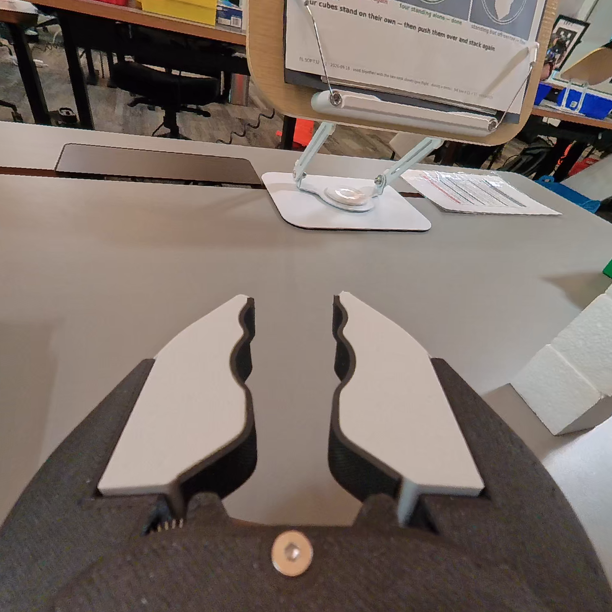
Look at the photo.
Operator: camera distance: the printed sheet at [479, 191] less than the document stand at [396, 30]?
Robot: No.
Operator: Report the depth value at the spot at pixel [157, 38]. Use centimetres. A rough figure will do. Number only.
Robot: 150
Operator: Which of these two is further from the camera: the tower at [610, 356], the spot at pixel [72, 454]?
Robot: tower at [610, 356]
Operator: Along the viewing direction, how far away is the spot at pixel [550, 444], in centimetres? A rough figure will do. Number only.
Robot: 25
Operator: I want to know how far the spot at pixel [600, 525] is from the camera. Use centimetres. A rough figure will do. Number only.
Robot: 21
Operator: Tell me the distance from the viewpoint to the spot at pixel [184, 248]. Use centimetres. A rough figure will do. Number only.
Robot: 34
